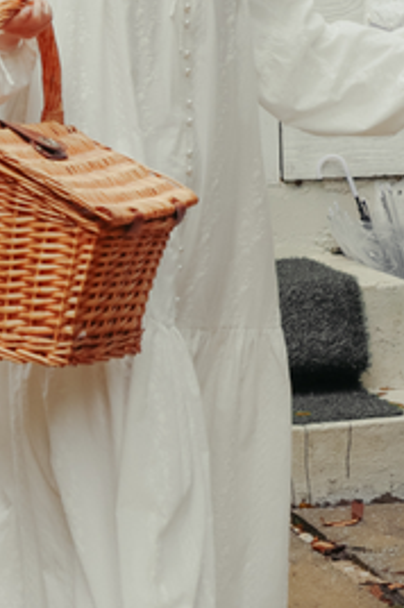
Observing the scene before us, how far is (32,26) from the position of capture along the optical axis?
2507 millimetres

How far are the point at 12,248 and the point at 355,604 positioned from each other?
5.68 feet

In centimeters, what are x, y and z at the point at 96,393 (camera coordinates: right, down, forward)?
(-17, 15, 262)

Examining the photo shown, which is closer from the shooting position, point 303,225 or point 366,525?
point 366,525

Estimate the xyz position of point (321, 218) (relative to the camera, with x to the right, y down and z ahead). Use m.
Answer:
(0.40, -0.29, 5.35)

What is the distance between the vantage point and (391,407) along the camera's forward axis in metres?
4.66

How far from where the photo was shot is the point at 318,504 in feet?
14.9

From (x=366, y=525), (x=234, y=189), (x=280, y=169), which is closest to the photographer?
(x=234, y=189)

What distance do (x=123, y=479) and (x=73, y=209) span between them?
54 cm

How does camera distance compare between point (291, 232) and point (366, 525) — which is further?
point (291, 232)

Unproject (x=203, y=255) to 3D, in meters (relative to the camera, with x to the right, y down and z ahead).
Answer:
(0.00, -0.09, 2.84)

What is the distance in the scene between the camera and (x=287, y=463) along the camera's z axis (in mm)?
2951

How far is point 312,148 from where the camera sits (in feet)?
17.4

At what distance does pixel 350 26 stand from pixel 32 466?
105 cm

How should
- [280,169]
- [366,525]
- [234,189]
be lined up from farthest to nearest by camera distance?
1. [280,169]
2. [366,525]
3. [234,189]

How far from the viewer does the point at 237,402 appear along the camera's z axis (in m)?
2.90

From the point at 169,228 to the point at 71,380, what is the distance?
36cm

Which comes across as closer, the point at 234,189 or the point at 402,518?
the point at 234,189

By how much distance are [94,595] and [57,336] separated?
519 mm

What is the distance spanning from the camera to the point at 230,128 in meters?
2.85

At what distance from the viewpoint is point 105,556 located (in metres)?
2.59

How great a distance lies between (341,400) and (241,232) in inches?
74.5

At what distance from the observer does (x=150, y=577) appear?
99.5 inches
